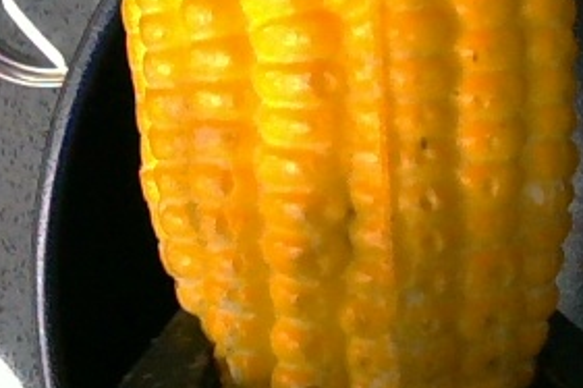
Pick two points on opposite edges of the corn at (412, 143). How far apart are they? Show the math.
True span ≈ 4.2 cm
Edge pixels: (141, 146), (571, 142)
Span in pixels = √((571 − 141)² + (146 − 142)²) = 430 px
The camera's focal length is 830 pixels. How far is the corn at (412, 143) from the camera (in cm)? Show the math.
Distance from the camera = focal length × true span / span in pixels = 830 × 4.2 / 430 = 8.1 cm
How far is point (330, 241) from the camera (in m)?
0.075
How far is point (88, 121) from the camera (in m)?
0.157
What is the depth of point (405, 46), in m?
0.073
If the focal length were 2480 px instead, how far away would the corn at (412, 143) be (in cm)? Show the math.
Distance from the camera = focal length × true span / span in pixels = 2480 × 4.2 / 430 = 24.2 cm
